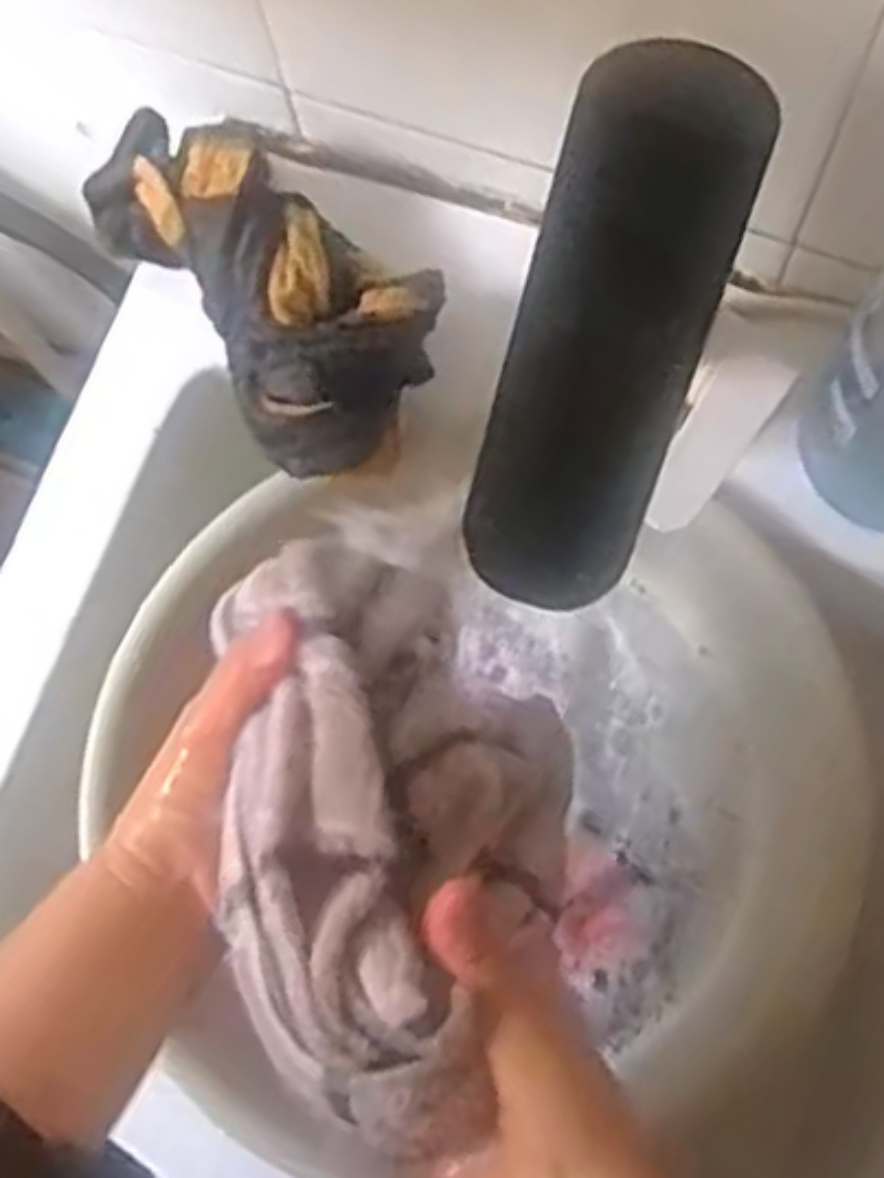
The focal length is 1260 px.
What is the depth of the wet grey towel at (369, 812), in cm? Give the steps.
Edge pixels: (384, 560), (399, 1158)
Real size ≈ 19.9 cm
Size in the image = √((399 - 384)² + (1158 - 560)²) = 598 px
Distance = focal length × real size / size in the image = 1260 × 19.9 / 598 = 41.9 cm
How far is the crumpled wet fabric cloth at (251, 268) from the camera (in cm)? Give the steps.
Edge pixels: (84, 181), (397, 420)
Real size ≈ 18.2 cm
Size in the image = √((397 - 84)² + (420 - 181)²) = 394 px
Distance = focal length × real size / size in the image = 1260 × 18.2 / 394 = 58.2 cm
